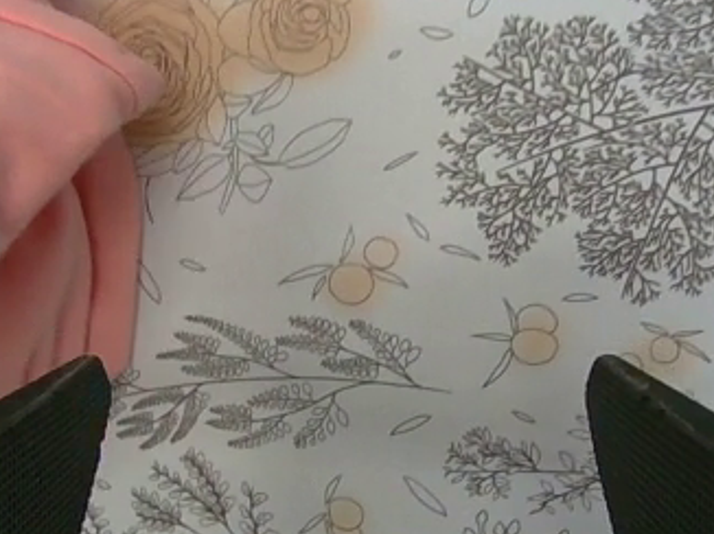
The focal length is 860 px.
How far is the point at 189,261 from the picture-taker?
22.6 cm

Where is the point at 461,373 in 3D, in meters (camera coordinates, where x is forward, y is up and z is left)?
(0.213, -0.026, -0.026)

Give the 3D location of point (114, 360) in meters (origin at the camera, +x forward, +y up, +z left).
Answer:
(0.229, -0.025, 0.065)

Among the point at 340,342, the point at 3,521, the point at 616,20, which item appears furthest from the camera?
the point at 340,342

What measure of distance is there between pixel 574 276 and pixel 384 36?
0.244ft

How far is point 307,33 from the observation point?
214mm

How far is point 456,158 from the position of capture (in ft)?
0.686

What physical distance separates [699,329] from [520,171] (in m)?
0.056

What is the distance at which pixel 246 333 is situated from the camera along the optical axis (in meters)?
0.224

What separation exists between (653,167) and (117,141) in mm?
132

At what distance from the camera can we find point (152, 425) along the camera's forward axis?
0.232 metres

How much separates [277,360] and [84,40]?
0.091 m

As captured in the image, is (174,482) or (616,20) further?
(174,482)

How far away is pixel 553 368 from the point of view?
0.208 m

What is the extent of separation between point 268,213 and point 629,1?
0.100 metres

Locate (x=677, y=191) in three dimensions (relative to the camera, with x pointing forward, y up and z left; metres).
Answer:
(0.199, 0.017, -0.074)

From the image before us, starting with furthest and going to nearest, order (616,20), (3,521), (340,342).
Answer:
(340,342) > (616,20) > (3,521)

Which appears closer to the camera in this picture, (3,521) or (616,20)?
(3,521)

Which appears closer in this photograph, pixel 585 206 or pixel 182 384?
pixel 585 206

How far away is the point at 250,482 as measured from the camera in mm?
227

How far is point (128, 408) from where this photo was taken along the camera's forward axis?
0.233 metres

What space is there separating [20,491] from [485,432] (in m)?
0.128

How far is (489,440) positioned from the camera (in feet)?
0.699
